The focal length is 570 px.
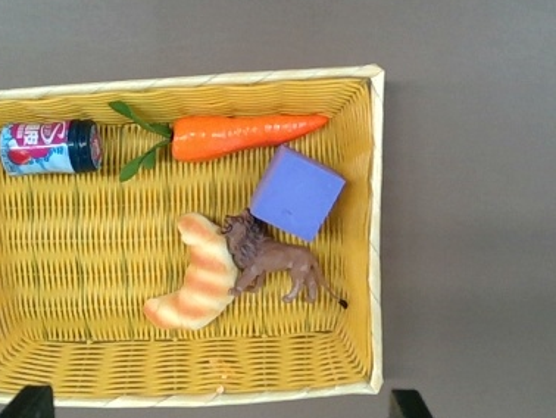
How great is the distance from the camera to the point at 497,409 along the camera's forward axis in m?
0.59

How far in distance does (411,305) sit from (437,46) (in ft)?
0.82

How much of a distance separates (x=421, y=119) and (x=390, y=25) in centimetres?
9.2

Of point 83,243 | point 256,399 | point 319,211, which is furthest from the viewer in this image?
point 83,243

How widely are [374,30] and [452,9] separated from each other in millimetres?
73

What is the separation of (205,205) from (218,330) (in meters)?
0.13

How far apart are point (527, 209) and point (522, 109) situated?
97 millimetres

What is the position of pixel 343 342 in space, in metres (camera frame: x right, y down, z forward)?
(0.063, 0.128, 0.553)

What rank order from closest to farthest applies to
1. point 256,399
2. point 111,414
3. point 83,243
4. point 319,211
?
point 319,211, point 256,399, point 83,243, point 111,414

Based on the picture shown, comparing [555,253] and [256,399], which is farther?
[555,253]

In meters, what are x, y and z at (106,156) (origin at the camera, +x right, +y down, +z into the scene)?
(-0.163, -0.050, 0.536)

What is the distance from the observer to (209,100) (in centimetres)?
48.8

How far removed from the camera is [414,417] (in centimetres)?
13.2

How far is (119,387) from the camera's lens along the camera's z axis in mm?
531

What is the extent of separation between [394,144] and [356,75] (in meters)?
0.10

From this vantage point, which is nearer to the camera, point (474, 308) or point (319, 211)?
point (319, 211)

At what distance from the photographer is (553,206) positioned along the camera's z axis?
554 millimetres

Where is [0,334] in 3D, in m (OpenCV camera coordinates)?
(-0.272, 0.124, 0.554)

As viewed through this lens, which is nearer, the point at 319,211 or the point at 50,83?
the point at 319,211

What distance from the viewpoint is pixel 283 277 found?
55.0cm

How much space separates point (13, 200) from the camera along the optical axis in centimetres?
54.4

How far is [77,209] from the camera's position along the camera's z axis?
1.793ft

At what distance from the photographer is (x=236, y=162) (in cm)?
53.9
